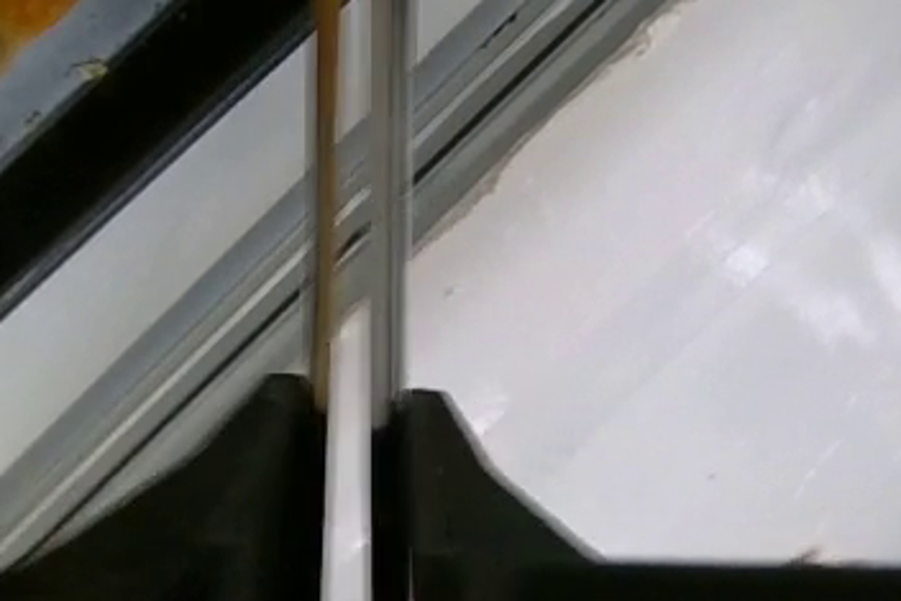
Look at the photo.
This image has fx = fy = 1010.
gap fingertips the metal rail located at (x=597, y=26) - 7.3in
